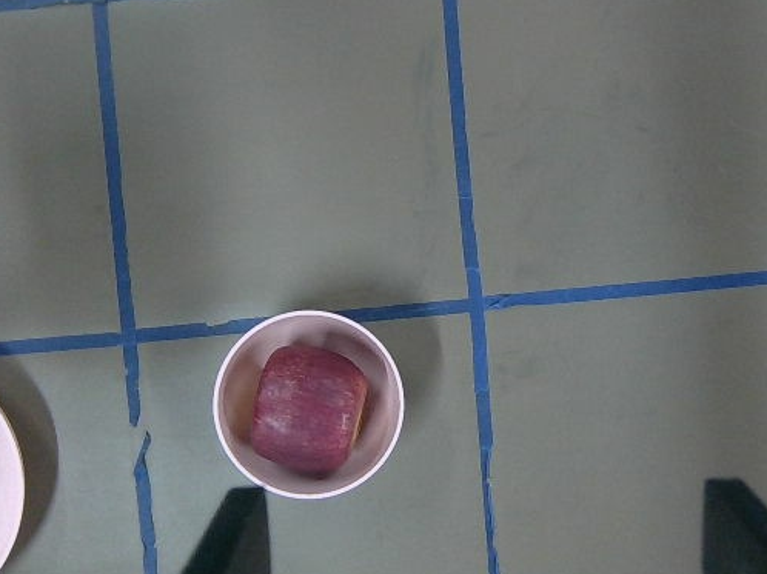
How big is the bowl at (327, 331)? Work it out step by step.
True size ≈ 12.1 cm
Edges: (213, 404), (404, 404)
Apparent size = 404 - 213 = 191 px
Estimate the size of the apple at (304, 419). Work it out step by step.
True size ≈ 7.8 cm
Edges: (292, 469), (322, 350)
Apparent size = √((322 - 292)² + (469 - 350)²) = 123 px
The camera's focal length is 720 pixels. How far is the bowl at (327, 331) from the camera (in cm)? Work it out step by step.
Depth = focal length × true size / apparent size = 720 × 12.1 / 191 = 45.6 cm
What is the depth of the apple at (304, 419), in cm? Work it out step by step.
Depth = focal length × true size / apparent size = 720 × 7.8 / 123 = 45.7 cm
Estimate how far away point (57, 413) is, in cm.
50.2
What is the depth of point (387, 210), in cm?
51.0
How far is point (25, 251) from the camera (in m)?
0.50
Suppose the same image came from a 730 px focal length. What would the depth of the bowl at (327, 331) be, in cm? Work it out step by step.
Depth = focal length × true size / apparent size = 730 × 12.1 / 191 = 46.2 cm
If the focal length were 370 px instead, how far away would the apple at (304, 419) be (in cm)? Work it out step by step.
Depth = focal length × true size / apparent size = 370 × 7.8 / 123 = 23.5 cm
